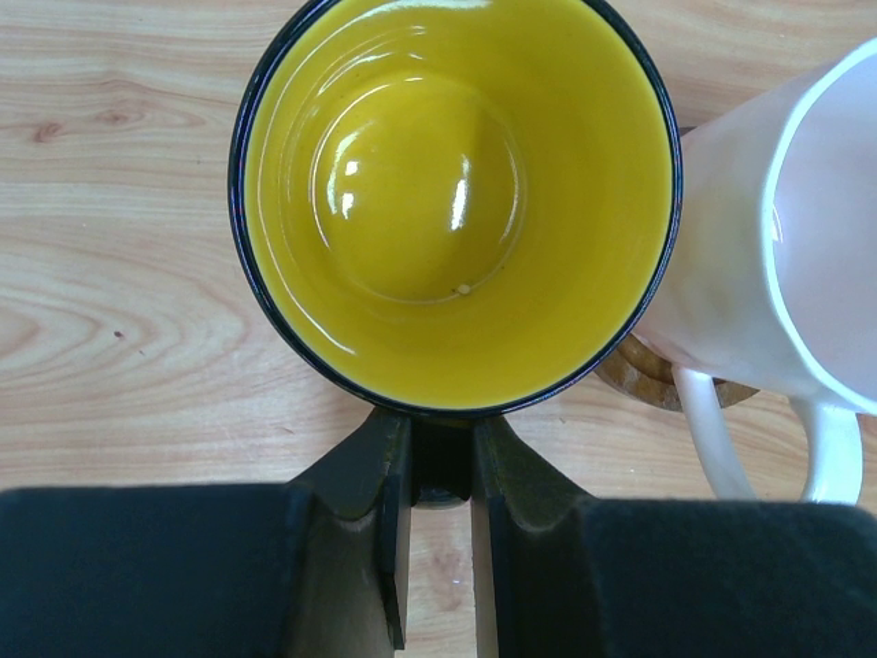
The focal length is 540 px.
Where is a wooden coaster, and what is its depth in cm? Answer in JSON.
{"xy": [635, 370], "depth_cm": 20.3}
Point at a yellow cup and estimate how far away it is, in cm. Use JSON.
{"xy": [455, 172], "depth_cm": 13.7}
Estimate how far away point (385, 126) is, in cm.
13.0
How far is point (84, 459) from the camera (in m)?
0.182
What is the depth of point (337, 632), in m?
0.053
